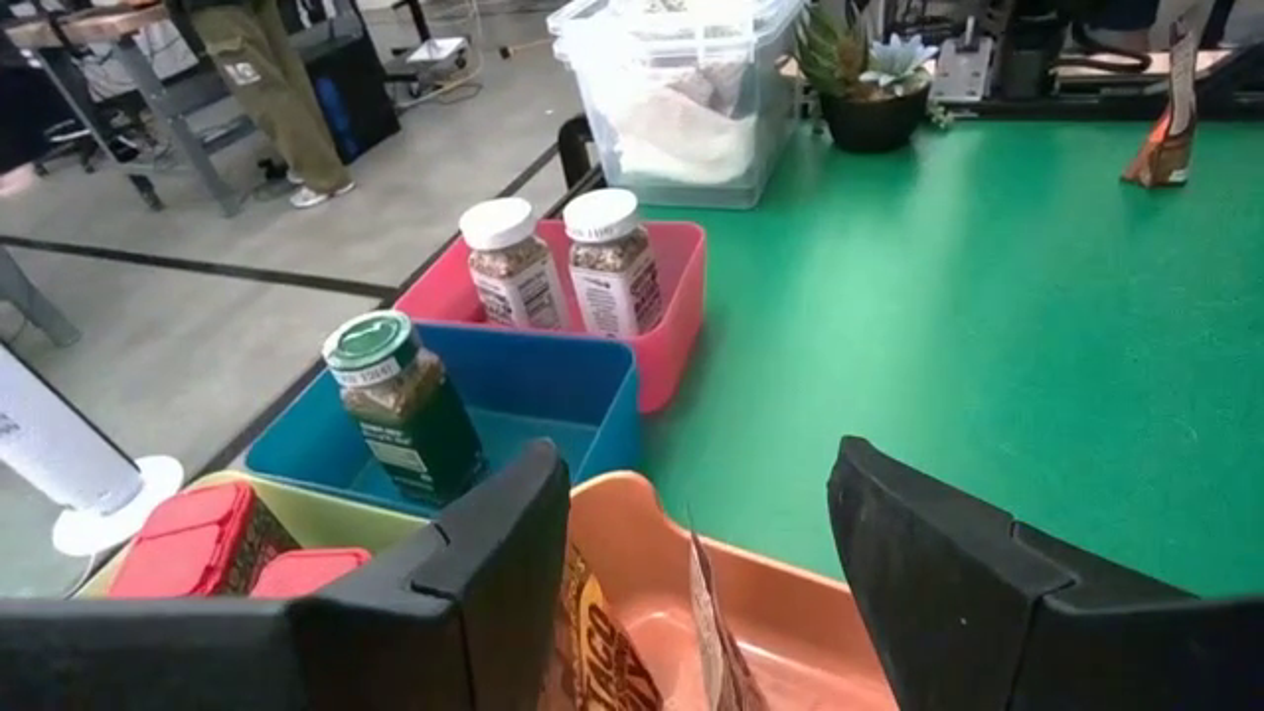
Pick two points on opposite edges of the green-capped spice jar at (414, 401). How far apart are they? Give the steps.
Actual span ≈ 5.4 cm
Edge pixels: (364, 432), (449, 381)
Apparent span = √((449 - 364)² + (432 - 381)²) = 99 px
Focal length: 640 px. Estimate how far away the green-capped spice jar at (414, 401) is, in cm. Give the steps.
Depth = focal length × actual span / apparent span = 640 × 5.4 / 99 = 34.9 cm
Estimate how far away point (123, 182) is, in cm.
414.9
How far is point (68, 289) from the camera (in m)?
3.091
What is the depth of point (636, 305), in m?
0.427
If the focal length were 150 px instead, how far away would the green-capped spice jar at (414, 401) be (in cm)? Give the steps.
Depth = focal length × actual span / apparent span = 150 × 5.4 / 99 = 8.2 cm
